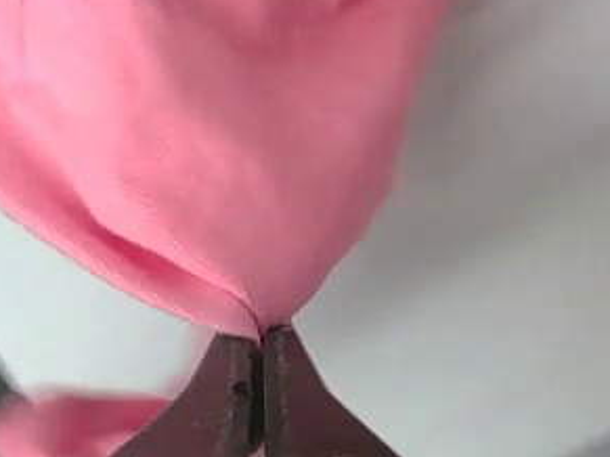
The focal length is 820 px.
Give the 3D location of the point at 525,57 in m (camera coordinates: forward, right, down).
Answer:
(0.312, 0.082, -0.064)

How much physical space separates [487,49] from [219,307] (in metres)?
0.197

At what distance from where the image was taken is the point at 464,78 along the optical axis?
31.5 centimetres

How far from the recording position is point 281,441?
9.2cm

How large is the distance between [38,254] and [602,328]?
230 millimetres

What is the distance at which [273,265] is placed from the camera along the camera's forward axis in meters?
0.163

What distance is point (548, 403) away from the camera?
12.76 inches

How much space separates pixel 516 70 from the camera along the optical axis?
312 millimetres

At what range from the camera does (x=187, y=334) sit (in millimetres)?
339

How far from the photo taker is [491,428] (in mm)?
328

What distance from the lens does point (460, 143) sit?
0.318 metres

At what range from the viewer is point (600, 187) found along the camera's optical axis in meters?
0.313

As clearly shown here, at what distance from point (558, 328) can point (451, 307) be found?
0.041 metres

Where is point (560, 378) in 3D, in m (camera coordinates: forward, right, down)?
(0.323, 0.099, 0.059)

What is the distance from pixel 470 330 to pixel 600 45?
0.385ft

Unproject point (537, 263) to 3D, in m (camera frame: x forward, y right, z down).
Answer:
(0.319, 0.089, 0.013)
